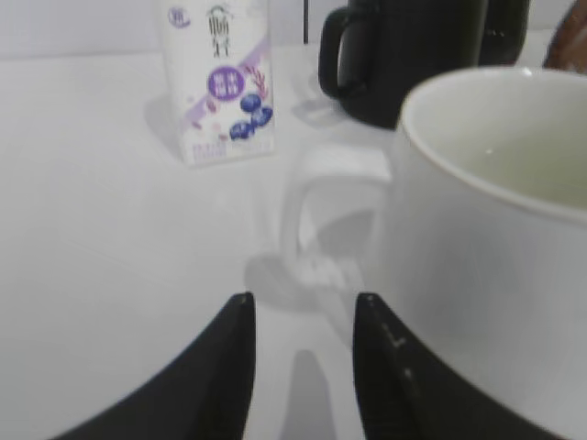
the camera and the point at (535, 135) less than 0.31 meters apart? Yes.
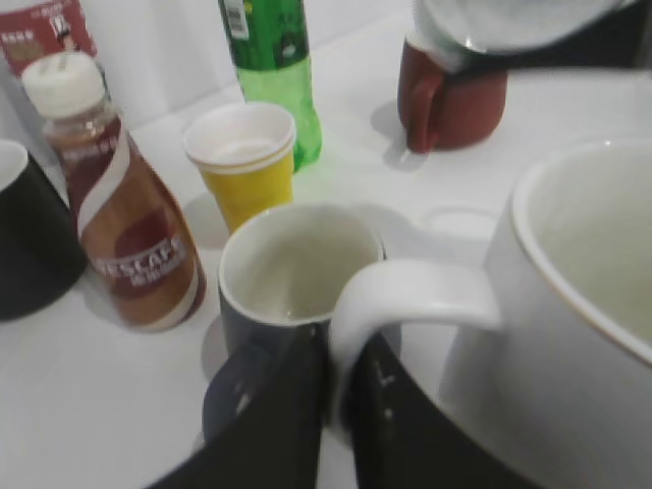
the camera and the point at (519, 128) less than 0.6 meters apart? Yes.
